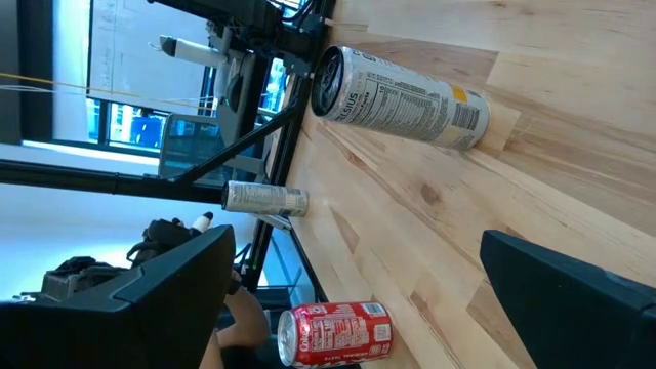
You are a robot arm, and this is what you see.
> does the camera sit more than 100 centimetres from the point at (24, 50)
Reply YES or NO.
YES
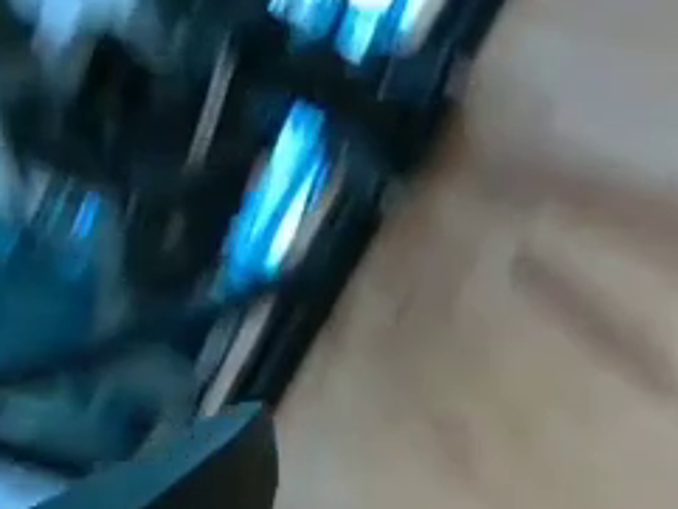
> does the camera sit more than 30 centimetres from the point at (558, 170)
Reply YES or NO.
YES
